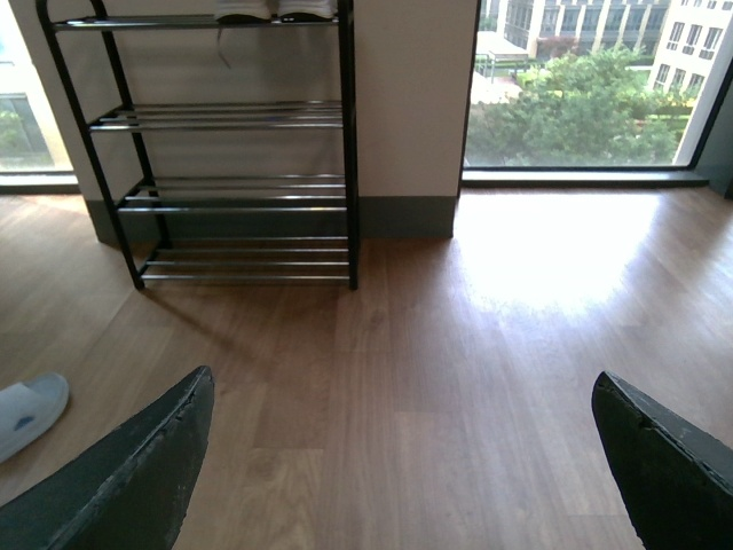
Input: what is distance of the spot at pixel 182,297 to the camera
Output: From where the picture was taken, the spot at pixel 182,297 is about 40.1 in away.
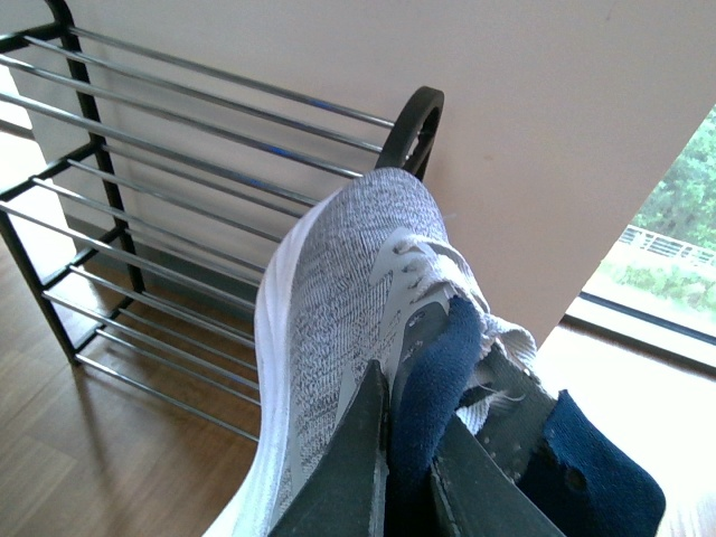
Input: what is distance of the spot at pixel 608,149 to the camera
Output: From where the picture was taken, the spot at pixel 608,149 is about 17.8 in away.
